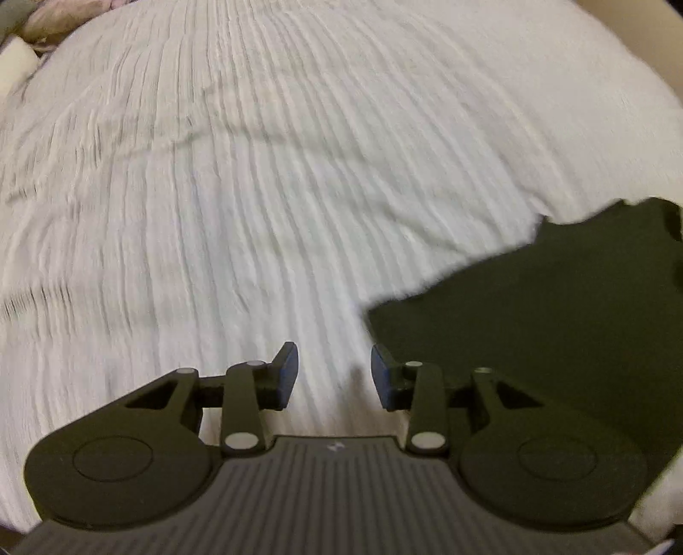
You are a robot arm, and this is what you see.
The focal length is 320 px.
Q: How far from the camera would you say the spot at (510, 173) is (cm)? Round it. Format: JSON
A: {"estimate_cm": 26}
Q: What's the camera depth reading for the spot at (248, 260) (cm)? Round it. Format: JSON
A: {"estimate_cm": 22}
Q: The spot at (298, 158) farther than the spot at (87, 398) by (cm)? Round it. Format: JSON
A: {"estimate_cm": 9}
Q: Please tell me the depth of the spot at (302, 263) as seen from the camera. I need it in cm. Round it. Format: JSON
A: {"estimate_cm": 23}
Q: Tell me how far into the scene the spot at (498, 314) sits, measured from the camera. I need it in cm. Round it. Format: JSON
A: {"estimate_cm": 21}
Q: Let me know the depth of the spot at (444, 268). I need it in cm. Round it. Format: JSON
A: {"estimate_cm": 22}
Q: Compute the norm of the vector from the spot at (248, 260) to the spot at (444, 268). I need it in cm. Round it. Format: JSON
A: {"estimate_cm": 14}
